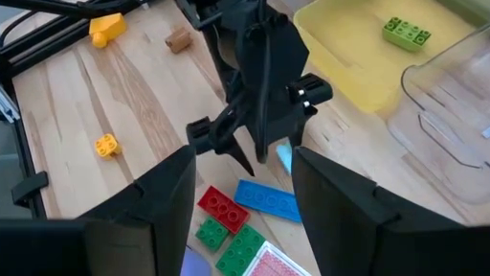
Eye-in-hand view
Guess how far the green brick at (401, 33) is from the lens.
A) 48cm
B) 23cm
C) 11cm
A
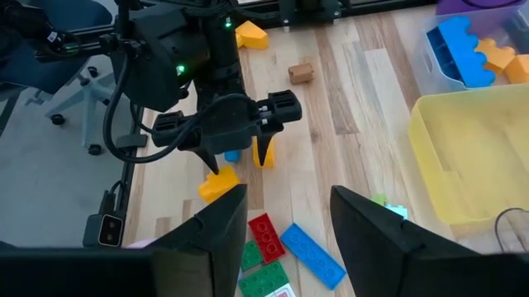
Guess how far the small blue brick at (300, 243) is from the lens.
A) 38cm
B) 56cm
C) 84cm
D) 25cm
A
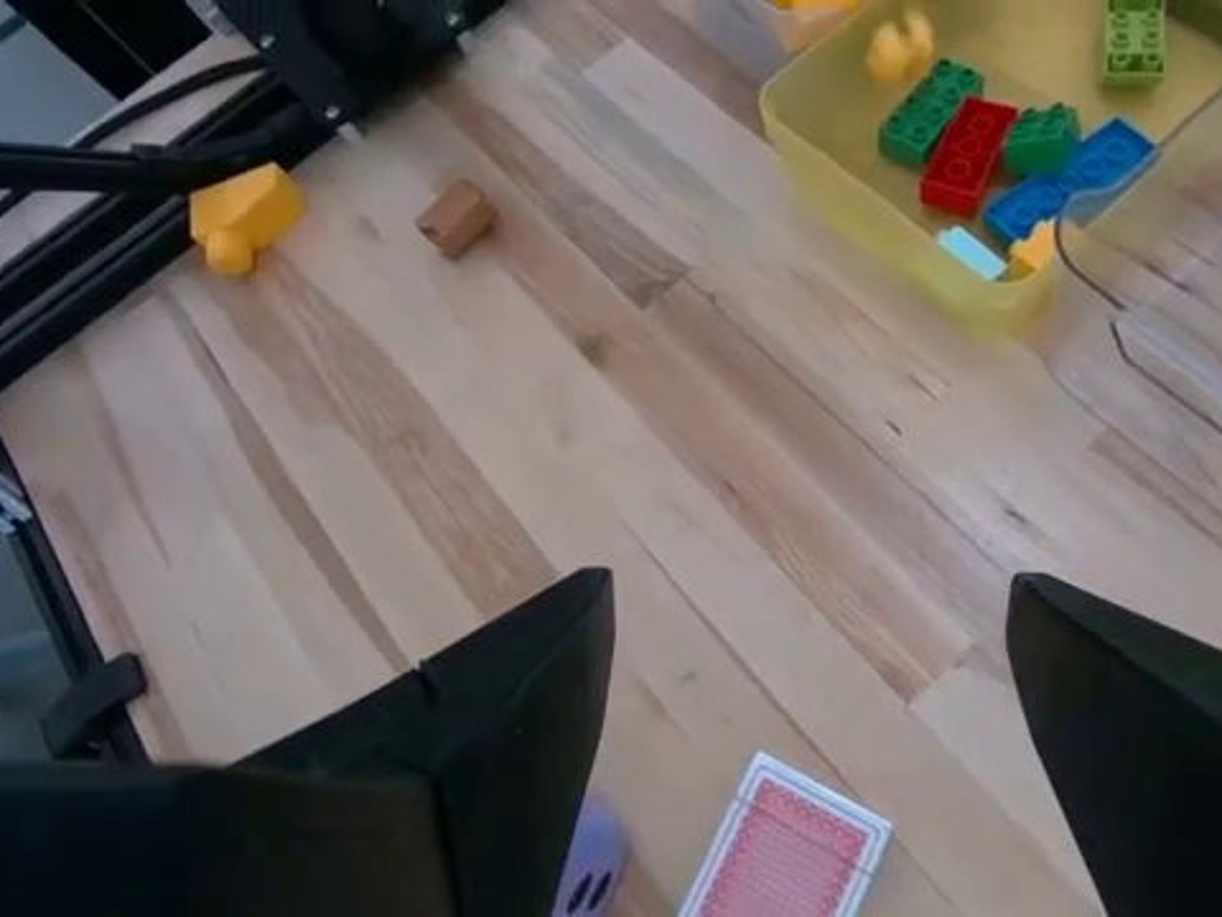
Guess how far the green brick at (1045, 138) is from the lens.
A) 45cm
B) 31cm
A
